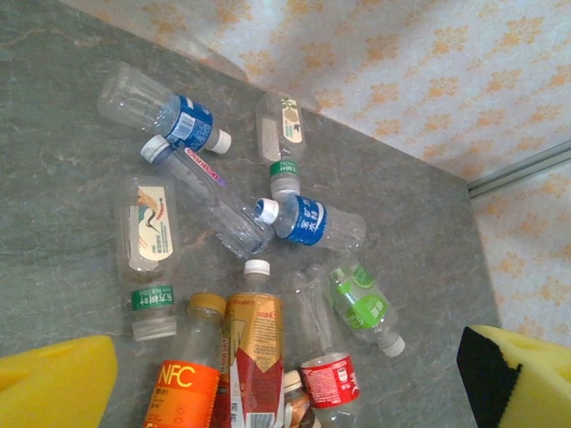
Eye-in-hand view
Relative to the camera, the orange NFC bottle located at [183, 383] sits at a depth of 312 millimetres.
Comparing pixel [142, 111] and pixel [527, 180], the smaller distance from the camera belongs to pixel [142, 111].
The range from the camera to pixel [430, 184] is 763 millimetres.
Checking pixel [103, 274] against pixel [185, 68], the farther from the camera turns out to be pixel [185, 68].
The picture puts pixel [538, 38] at a depth of 499 millimetres.
